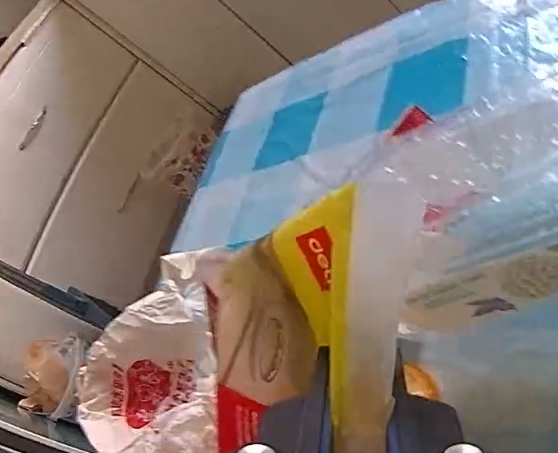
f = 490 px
- nearer the camera? the spot at x=295, y=39 or the spot at x=501, y=391
- the spot at x=501, y=391
- Length of the straight line joining the spot at x=110, y=151 and the spot at x=295, y=39? Roughly is fine.
- 605 millimetres
- I want to know how far the spot at x=533, y=56 is from the camera. Roughly is fine.
- 200 millimetres
- How far does the camera sit from the spot at x=500, y=452? Roughly is fine.
- 130 millimetres
